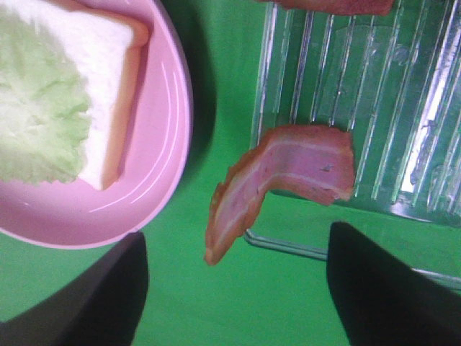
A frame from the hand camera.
the plate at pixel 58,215 lateral side vs the fingertips: Left.
the bacon strip at pixel 306,160 L-R distance from jaws: Right 5 cm.
distance from fingertips to the bread slice: 14 cm.
